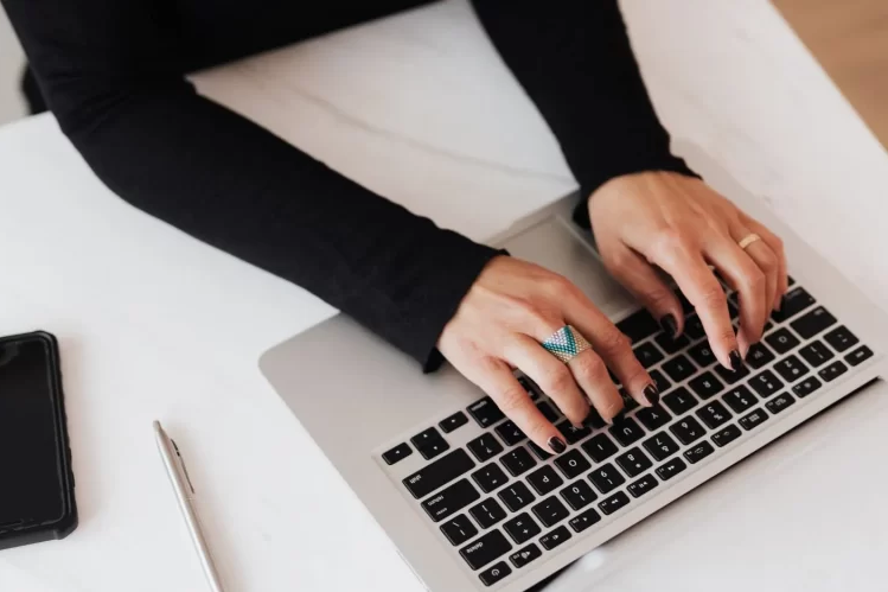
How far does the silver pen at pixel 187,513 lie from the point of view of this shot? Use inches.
30.0 in
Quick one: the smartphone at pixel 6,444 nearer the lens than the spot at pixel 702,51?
yep
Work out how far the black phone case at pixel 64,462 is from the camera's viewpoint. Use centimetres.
77.3 cm
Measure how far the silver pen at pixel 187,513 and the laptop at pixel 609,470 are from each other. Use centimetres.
24.0 cm
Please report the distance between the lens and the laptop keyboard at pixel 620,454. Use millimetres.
790 mm
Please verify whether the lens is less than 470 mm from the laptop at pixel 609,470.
nope
